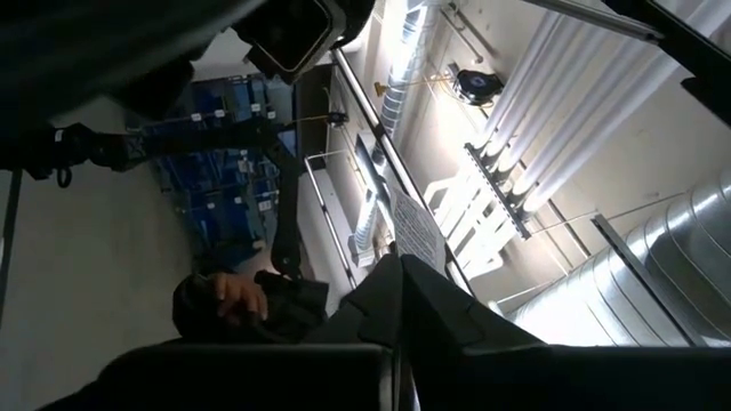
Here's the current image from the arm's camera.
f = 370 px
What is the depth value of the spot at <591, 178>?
Approximately 2.20 m.
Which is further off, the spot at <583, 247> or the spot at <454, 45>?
The spot at <454, 45>.
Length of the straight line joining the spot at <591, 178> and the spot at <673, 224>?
Approximately 0.78 m.
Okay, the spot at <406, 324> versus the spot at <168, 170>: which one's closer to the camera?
The spot at <406, 324>.
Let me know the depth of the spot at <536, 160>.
Approximately 2.01 m.
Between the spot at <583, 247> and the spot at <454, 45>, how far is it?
Approximately 1.93 m.
